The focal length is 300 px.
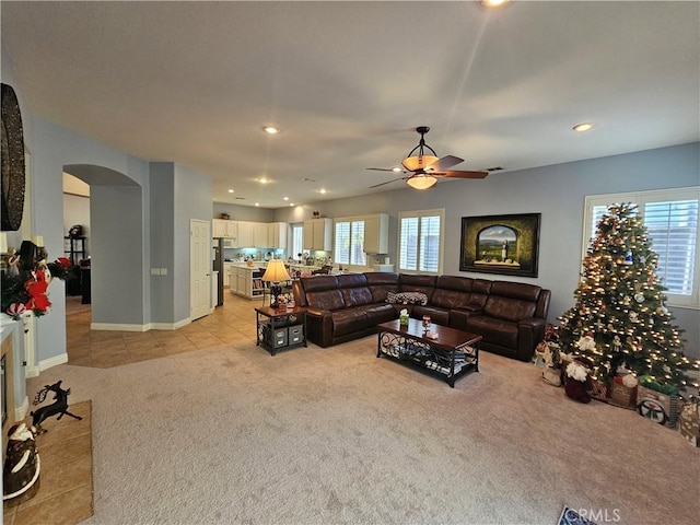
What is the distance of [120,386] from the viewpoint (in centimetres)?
318

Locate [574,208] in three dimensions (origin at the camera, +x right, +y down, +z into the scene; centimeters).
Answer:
(345, -83, 459)

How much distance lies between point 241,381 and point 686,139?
5951 mm

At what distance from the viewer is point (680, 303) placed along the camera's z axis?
12.3 feet

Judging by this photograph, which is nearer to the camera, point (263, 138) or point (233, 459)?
point (233, 459)

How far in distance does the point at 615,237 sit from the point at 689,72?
5.28 feet

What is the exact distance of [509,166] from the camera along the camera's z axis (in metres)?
4.92

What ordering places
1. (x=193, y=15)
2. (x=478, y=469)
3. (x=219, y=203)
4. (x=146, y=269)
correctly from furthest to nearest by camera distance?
(x=219, y=203) → (x=146, y=269) → (x=478, y=469) → (x=193, y=15)

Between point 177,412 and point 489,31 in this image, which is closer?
point 489,31

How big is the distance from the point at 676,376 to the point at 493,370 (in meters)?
1.68

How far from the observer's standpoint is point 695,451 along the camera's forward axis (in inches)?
92.8

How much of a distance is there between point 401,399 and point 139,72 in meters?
3.69

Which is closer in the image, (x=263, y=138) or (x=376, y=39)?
(x=376, y=39)

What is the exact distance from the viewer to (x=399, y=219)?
6922 millimetres

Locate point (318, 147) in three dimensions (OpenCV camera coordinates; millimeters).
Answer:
(-422, -1561, 4047)

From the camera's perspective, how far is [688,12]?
169cm

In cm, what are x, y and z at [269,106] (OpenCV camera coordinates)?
(-78, -150, 288)

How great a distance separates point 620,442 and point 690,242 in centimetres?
289

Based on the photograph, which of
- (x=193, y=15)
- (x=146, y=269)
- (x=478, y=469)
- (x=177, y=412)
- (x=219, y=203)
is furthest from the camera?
(x=219, y=203)

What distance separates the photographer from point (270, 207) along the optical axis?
10703 millimetres

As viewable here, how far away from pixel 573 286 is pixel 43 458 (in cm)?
624

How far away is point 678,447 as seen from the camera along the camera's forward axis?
2395mm

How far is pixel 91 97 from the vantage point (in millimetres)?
2820
